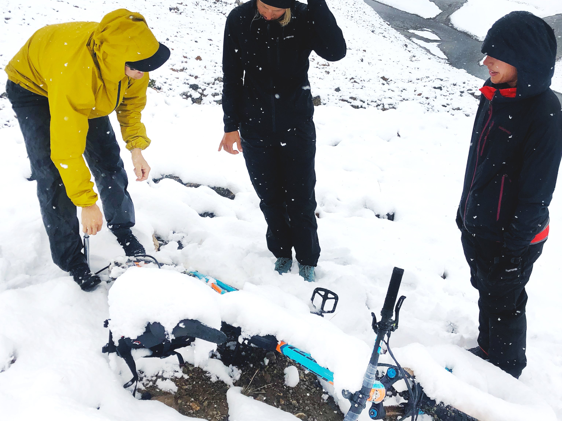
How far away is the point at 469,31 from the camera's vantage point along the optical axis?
1701cm

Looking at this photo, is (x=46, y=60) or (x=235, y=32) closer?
(x=46, y=60)

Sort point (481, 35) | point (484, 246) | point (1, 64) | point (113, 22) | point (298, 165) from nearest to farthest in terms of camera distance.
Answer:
point (113, 22) → point (484, 246) → point (298, 165) → point (1, 64) → point (481, 35)

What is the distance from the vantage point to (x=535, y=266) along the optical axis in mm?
4064

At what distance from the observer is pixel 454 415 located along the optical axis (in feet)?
7.32

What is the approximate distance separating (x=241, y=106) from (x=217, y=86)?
4.91 metres

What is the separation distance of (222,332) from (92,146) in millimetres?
1631

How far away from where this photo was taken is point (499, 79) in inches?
81.3

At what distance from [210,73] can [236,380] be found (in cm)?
685

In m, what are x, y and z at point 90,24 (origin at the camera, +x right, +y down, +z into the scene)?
(-1.16, -1.14, 2.23)

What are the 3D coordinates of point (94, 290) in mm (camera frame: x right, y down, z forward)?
(-1343, 569, 2748)

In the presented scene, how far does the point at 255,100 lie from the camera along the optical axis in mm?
2711

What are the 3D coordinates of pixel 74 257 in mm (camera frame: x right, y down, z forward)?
(-1454, 323, 2674)

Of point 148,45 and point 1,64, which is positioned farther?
point 1,64

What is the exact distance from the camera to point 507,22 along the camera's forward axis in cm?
192

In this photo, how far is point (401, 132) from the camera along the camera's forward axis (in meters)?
6.68

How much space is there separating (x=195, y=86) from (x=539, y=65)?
254 inches

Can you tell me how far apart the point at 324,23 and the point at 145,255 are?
2.06 m

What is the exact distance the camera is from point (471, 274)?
2636mm

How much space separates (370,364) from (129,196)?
2174mm

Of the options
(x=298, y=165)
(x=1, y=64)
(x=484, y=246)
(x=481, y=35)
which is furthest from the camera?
(x=481, y=35)

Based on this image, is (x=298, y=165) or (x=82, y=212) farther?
(x=298, y=165)

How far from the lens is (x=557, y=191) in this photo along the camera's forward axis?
5496mm
